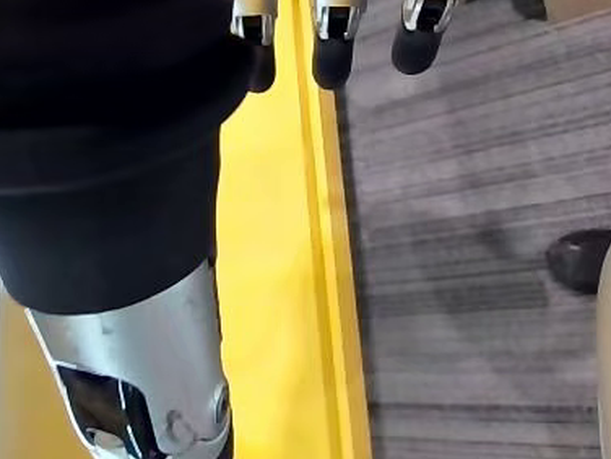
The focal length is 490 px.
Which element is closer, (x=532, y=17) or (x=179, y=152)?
(x=179, y=152)

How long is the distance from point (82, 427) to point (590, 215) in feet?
1.864

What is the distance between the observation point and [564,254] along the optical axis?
54.3 centimetres

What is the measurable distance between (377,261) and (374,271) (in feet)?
0.042

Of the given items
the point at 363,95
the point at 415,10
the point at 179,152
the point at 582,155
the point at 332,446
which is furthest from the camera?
the point at 363,95

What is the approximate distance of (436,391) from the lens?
58.7cm

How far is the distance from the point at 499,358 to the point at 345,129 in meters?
0.327

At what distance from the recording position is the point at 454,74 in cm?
60.3

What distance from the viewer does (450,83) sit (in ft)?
1.978

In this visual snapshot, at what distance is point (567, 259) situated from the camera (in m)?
0.540

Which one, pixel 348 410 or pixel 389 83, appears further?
pixel 389 83

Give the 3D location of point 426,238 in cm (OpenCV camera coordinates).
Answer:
(14.4, 0.9, 60.3)

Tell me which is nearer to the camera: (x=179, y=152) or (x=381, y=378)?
(x=179, y=152)

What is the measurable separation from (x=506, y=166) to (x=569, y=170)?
0.061 metres

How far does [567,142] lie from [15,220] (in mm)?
592

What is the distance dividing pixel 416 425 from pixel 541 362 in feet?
0.505

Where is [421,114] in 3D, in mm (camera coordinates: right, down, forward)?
(144, -143, 615)

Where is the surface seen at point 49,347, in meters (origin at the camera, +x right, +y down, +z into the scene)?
(-0.037, 0.017, 0.069)

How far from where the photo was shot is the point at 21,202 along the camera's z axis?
5.5 centimetres

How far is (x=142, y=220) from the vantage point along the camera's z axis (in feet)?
0.205

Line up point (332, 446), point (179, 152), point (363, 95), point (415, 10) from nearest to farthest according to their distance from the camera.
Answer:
point (179, 152) → point (415, 10) → point (332, 446) → point (363, 95)

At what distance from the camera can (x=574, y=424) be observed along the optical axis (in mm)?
531

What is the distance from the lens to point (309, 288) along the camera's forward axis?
17.42 inches
